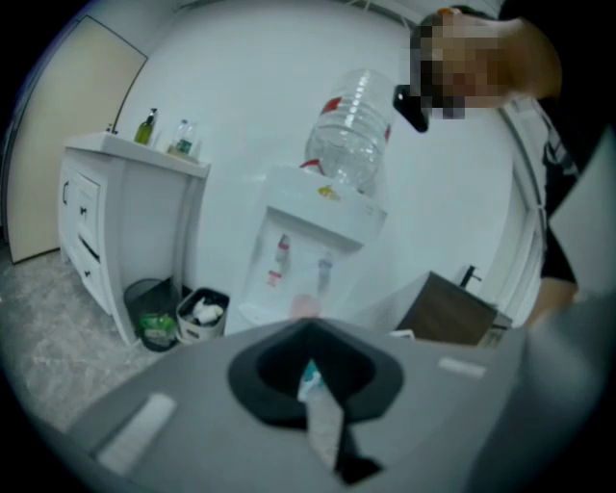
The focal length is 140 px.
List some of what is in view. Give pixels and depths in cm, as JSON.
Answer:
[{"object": "dispenser", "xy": [308, 251], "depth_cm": 36.5}]

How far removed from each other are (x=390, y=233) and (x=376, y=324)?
610 mm

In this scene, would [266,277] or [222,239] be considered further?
[222,239]

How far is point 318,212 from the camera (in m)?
0.317

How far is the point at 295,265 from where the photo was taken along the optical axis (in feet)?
1.218

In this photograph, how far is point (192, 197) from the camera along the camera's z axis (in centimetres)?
60.1

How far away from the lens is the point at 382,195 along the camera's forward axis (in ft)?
2.111

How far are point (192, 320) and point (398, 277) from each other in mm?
1149

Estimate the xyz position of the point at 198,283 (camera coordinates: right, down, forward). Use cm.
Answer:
(-66.8, 22.5, 74.4)

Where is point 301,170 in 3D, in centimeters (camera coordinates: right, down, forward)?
(-1.6, -16.6, 29.8)

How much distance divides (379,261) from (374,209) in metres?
0.499

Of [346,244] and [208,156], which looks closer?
[346,244]

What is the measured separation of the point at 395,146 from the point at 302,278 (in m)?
0.765

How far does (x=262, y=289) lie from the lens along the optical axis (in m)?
0.387

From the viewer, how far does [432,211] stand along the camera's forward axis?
669 mm

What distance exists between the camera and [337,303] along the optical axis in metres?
0.386

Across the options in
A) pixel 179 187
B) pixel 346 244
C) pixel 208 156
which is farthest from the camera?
pixel 208 156

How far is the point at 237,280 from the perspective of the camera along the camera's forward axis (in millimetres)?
366
